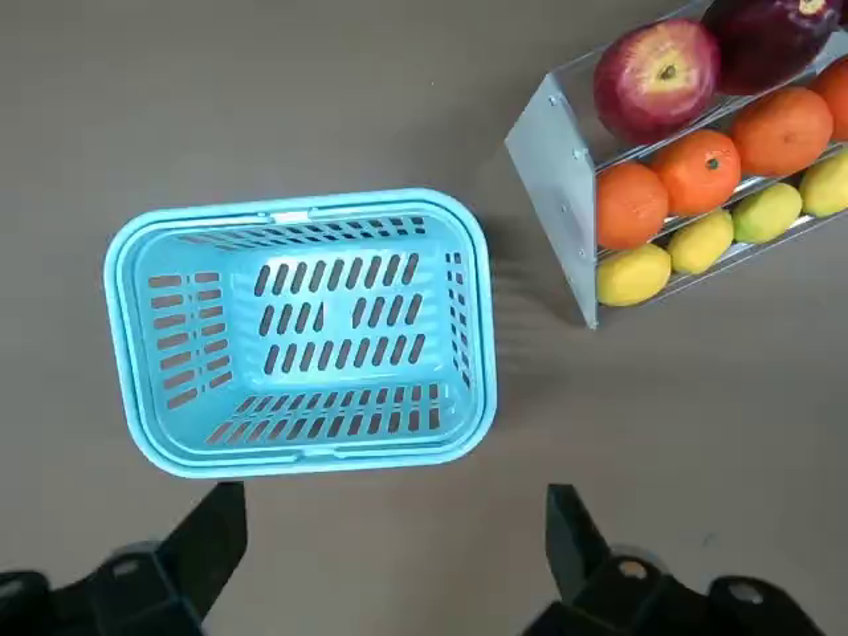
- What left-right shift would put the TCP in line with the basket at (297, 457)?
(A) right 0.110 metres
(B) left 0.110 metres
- (B) left 0.110 metres
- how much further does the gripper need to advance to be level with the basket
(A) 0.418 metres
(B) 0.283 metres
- (B) 0.283 metres
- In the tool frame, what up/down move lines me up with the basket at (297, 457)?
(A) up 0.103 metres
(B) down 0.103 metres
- (B) down 0.103 metres
